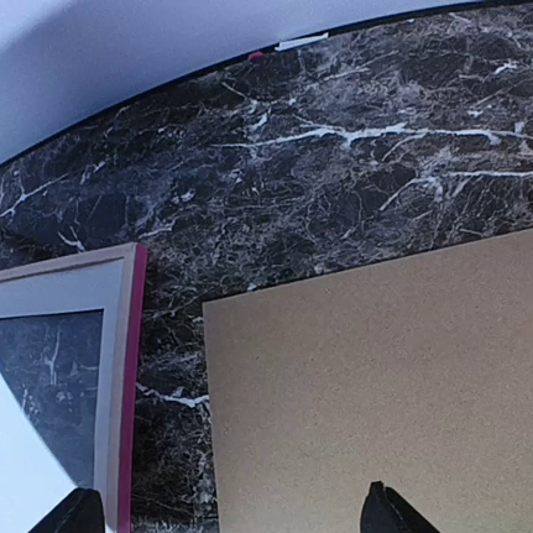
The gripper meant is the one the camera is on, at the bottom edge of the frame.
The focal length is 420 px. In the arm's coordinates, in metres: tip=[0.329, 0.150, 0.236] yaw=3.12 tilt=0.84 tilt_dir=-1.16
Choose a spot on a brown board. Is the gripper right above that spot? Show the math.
Brown board: at (430, 374)
Where the gripper would land: (362, 451)
Offset right in the image ≈ 0.053 m
Offset up in the image ≈ 0.052 m
Image right, in the arm's axes = (cos(yaw), sin(yaw)) = (cos(3.12), sin(3.12)) = (-1.000, 0.022)
Image up, in the arm's axes = (-sin(yaw), cos(yaw)) = (-0.022, -1.000)
Move = offset right × image right + offset up × image up = 0.053 × (-1.000, 0.022) + 0.052 × (-0.022, -1.000) = (-0.054, -0.051) m
Goal = tip + move = (0.329, 0.150) + (-0.054, -0.051) = (0.275, 0.099) m
Length of the move = √((-0.054)² + (-0.051)²) = 0.074 m
Lined up (within 0.02 m)? 0.074 ≥ 0.02, so no
